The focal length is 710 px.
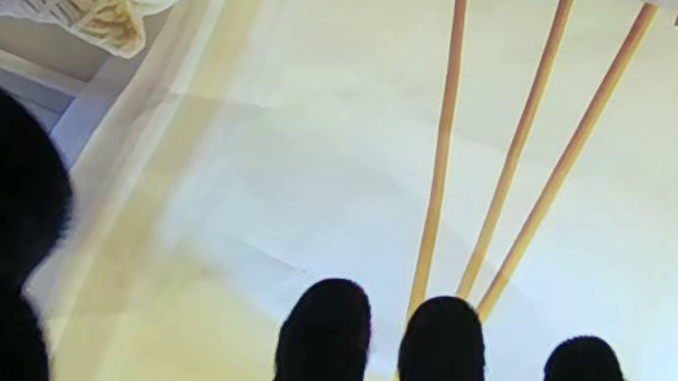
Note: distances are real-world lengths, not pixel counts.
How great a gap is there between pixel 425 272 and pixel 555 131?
0.536 feet

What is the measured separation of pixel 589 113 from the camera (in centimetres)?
58.3

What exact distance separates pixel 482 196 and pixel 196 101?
11.26 inches

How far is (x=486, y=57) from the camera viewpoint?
625mm

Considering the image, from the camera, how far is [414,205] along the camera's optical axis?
0.637m

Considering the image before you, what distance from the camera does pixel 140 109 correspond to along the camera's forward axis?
0.703 metres

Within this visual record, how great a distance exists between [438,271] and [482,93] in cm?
15.9

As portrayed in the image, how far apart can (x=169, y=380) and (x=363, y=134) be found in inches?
11.29

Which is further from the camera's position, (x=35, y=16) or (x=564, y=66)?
(x=35, y=16)

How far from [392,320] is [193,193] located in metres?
0.220

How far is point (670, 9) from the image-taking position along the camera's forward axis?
0.558 metres

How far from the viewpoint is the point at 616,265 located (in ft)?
1.843

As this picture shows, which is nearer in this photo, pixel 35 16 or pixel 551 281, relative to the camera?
pixel 551 281

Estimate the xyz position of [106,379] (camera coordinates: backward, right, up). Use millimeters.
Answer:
(-650, -212, -173)

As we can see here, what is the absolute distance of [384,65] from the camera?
660 mm

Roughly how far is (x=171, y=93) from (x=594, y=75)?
15.21 inches

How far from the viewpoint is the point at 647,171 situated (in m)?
0.558

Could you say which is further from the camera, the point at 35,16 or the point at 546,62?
the point at 35,16

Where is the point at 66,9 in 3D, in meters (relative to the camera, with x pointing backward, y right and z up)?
(-0.721, -0.256, 0.168)

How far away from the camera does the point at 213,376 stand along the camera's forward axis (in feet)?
2.104

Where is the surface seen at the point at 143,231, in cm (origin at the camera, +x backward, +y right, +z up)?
(-67.4, -18.0, -3.9)
